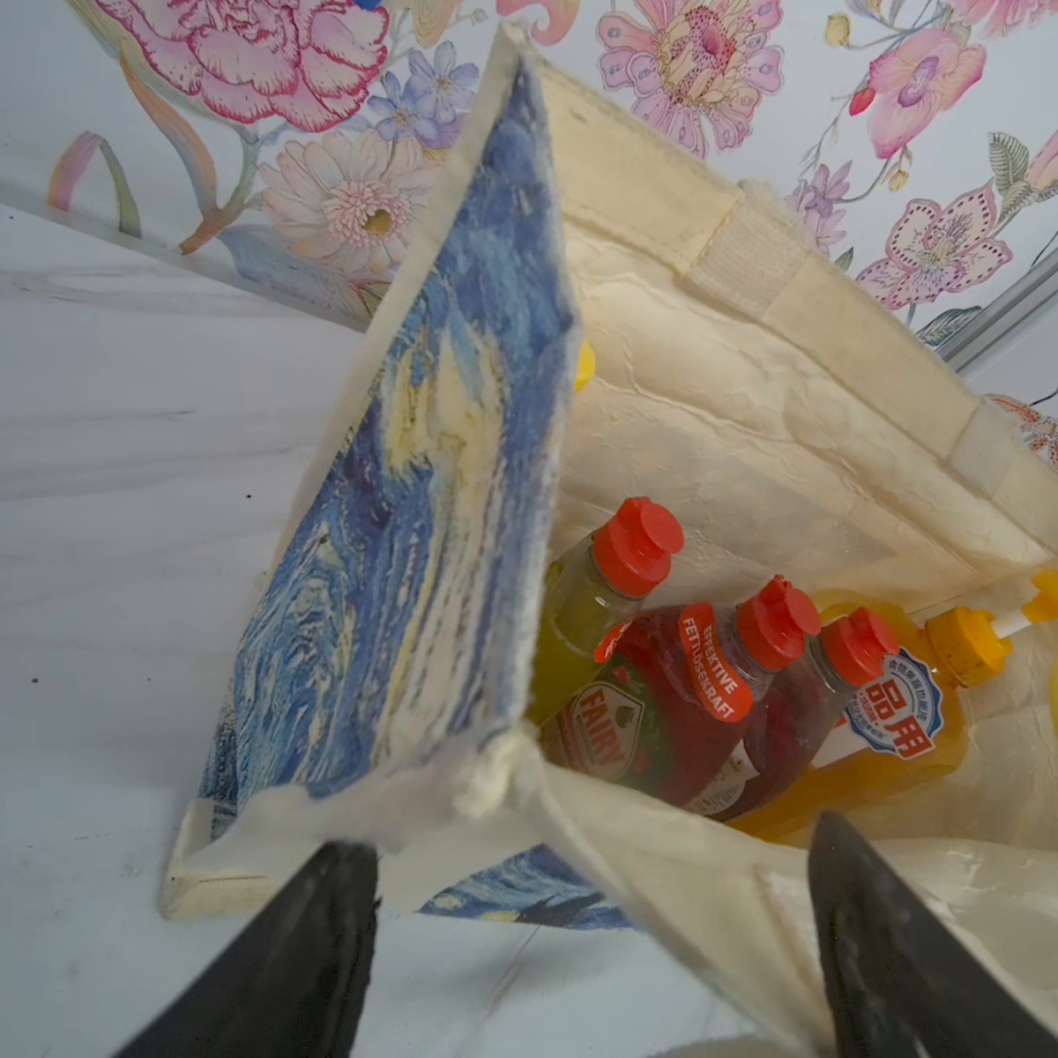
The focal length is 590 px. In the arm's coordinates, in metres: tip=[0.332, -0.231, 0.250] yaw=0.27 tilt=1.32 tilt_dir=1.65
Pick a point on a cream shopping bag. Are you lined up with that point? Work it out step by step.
Cream shopping bag: pixel (766, 409)
Where the gripper would land if lowered straight down: (242, 1030)
Offset right in the image: about 0.078 m
Offset up in the image: about 0.167 m
Image right, in the arm's axes = (cos(yaw), sin(yaw)) = (cos(0.27), sin(0.27)) = (0.964, 0.267)
Image up, in the arm's axes = (-sin(yaw), cos(yaw)) = (-0.267, 0.964)
Move = offset right * image right + offset up * image up = 0.078 * (0.964, 0.267) + 0.167 * (-0.267, 0.964) = (0.031, 0.182) m
New position = tip + move = (0.332, -0.231) + (0.031, 0.182) = (0.363, -0.049) m
Distance to move = sqrt(0.031^2 + 0.182^2) = 0.185 m
Lined up (within 0.02 m)? 0.185 >= 0.02, so no
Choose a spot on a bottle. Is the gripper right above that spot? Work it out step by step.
Bottle: pixel (648, 729)
Where the gripper would land if lowered straight down: (242, 1030)
Offset right in the image: about 0.110 m
Offset up in the image: about 0.097 m
Image right, in the arm's axes = (cos(yaw), sin(yaw)) = (cos(0.27), sin(0.27)) = (0.964, 0.267)
Image up, in the arm's axes = (-sin(yaw), cos(yaw)) = (-0.267, 0.964)
Move = offset right * image right + offset up * image up = 0.110 * (0.964, 0.267) + 0.097 * (-0.267, 0.964) = (0.080, 0.123) m
New position = tip + move = (0.332, -0.231) + (0.080, 0.123) = (0.412, -0.108) m
Distance to move = sqrt(0.080^2 + 0.123^2) = 0.147 m
Lined up (within 0.02 m)? 0.147 >= 0.02, so no
